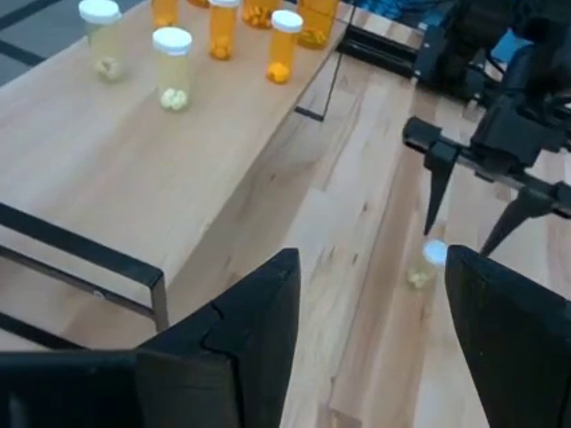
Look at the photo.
fingers-to-white cap near (98, 8) vertical offset, gripper frame:
Up: 7.4 centimetres.
the white cap near (98, 8) approach depth from the fingertips:
24.6 centimetres.
the white cap near (98, 8) left-right relation to gripper:
Left.
